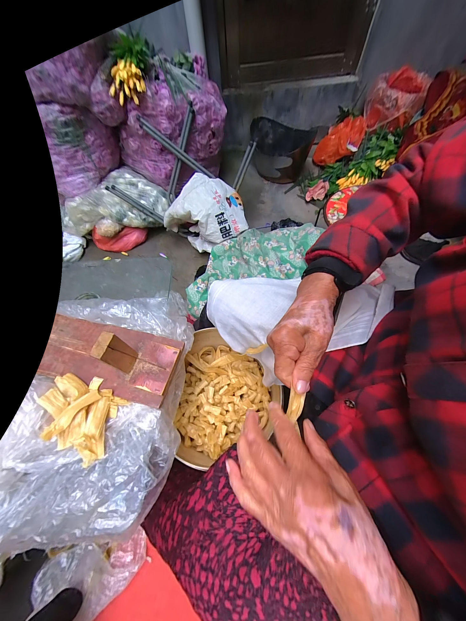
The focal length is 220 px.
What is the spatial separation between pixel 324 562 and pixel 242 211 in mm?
1008

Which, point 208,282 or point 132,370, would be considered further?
point 208,282

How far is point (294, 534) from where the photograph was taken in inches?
6.64

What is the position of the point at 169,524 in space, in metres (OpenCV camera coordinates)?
(-0.105, 0.353, 0.361)

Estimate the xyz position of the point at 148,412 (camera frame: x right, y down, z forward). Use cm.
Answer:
(-13.9, 16.9, 36.0)

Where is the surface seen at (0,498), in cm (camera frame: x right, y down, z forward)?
(-33.2, 26.8, 31.2)

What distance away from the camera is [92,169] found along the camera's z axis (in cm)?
103.1

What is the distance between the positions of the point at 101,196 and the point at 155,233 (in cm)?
27.7

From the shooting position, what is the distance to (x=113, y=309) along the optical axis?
16.39 inches

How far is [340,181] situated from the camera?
1216 millimetres

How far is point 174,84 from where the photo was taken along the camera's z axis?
912mm

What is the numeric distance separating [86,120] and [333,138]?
1257mm

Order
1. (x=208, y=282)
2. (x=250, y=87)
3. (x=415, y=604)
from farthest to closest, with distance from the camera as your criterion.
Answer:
(x=250, y=87) → (x=208, y=282) → (x=415, y=604)

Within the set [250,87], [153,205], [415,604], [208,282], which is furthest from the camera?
[250,87]

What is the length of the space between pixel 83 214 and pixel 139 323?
941 millimetres

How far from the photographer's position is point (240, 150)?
140.2 cm

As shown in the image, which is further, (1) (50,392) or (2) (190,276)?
(2) (190,276)

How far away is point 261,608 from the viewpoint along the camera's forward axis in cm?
26.8

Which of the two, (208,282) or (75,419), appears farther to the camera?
(208,282)

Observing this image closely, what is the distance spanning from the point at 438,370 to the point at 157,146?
1229 millimetres

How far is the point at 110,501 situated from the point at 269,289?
1.368ft

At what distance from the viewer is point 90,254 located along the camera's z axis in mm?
1146

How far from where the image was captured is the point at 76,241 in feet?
3.65
